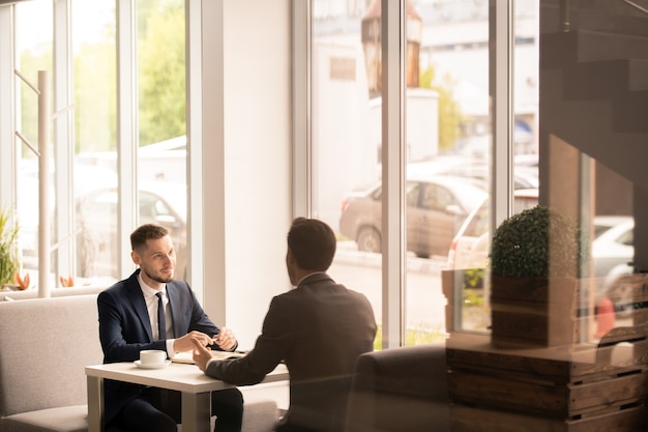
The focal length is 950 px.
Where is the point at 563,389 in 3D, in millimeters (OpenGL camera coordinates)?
(805, -580, -3176)

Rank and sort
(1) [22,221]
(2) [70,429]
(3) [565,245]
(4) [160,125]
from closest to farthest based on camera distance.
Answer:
(3) [565,245] < (2) [70,429] < (4) [160,125] < (1) [22,221]

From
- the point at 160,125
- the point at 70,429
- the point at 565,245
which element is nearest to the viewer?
the point at 565,245

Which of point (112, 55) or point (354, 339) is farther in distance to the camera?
point (112, 55)

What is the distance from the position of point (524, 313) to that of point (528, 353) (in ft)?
0.46

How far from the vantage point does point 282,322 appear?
12.1ft

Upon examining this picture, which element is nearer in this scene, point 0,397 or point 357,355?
point 357,355

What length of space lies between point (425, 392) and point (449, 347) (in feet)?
0.62

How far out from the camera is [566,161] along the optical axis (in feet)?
10.6

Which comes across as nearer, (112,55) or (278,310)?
(278,310)

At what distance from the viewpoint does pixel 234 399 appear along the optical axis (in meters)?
3.93

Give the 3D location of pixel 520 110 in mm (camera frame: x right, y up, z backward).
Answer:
(705, 379, -3398)

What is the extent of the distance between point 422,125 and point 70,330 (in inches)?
78.6

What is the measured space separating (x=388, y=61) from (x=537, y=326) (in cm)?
135

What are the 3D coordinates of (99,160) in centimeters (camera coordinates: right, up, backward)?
(-167, 42, -705)

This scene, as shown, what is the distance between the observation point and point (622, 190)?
10.2ft

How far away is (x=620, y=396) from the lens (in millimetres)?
3117

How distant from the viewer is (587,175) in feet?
10.5

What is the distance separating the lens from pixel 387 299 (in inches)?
152

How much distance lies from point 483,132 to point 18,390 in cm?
246

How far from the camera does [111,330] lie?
402 centimetres

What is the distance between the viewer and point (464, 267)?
356cm

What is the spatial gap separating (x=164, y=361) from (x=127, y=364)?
0.21m
